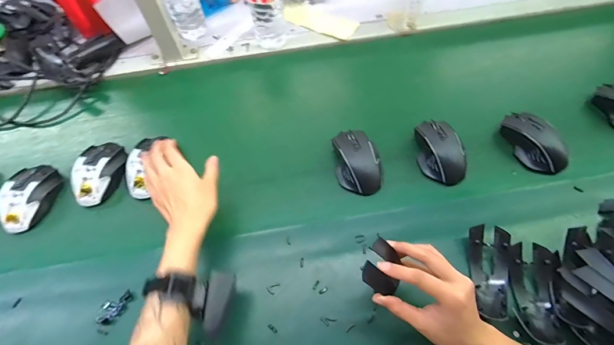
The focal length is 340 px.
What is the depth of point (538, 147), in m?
0.531
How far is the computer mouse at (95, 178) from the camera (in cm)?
57.0
